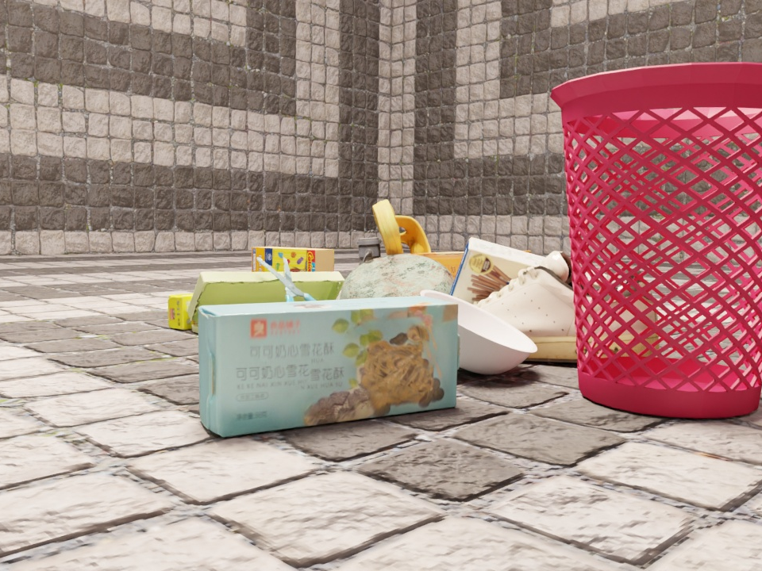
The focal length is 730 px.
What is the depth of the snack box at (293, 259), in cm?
106.4
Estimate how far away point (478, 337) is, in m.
0.606
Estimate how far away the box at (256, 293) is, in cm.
86.7
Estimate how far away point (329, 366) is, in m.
0.456
